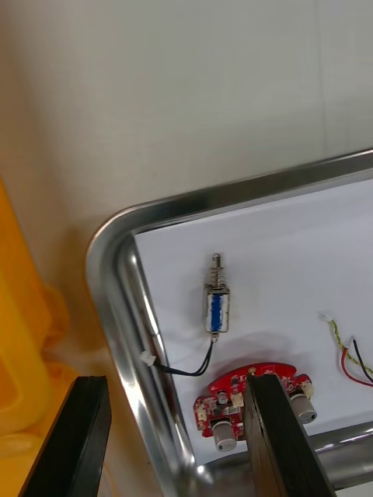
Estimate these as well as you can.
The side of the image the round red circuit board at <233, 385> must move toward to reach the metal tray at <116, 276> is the left.
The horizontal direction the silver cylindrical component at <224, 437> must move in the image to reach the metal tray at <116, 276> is left.
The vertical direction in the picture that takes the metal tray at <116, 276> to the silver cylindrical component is down.
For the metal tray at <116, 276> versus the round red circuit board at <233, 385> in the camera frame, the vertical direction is up.
